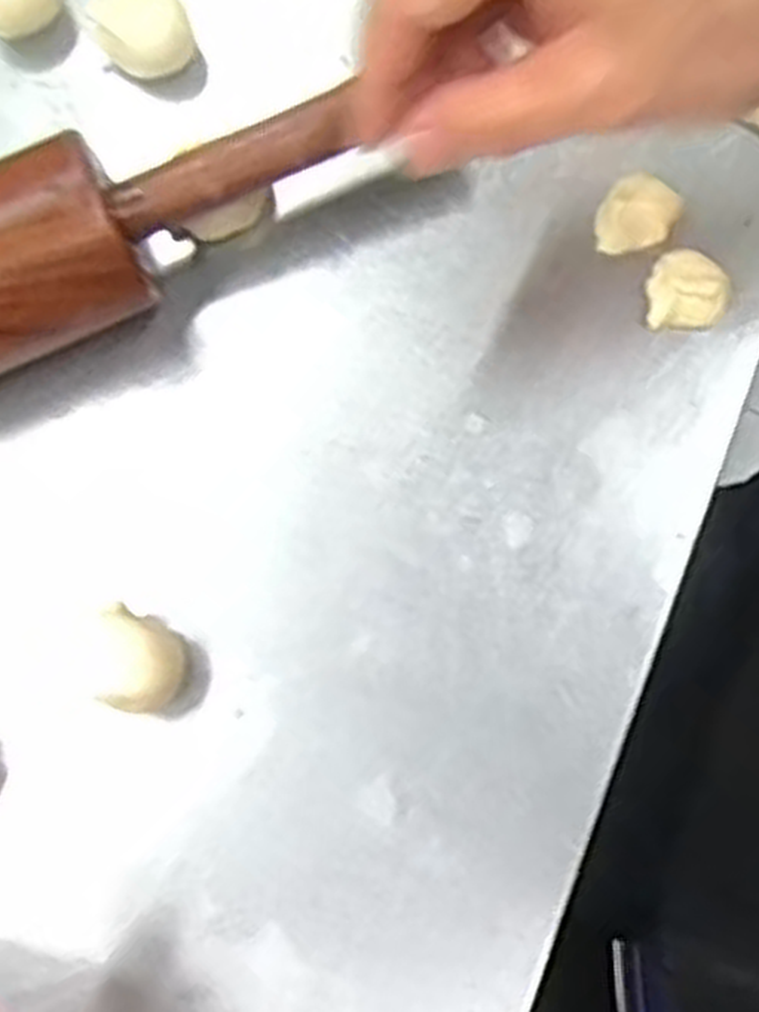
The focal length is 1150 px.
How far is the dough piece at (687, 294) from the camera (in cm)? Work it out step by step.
Edge pixels: (644, 289), (731, 289)
True span ≈ 3.0 cm
Apparent span = 731 - 644 = 87 px
Depth = focal length × true span / apparent span = 1150 × 3.0 / 87 = 39.7 cm
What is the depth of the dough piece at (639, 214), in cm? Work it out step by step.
Edge pixels: (595, 212), (683, 212)
True span ≈ 3.1 cm
Apparent span = 683 - 595 = 88 px
Depth = focal length × true span / apparent span = 1150 × 3.1 / 88 = 40.5 cm
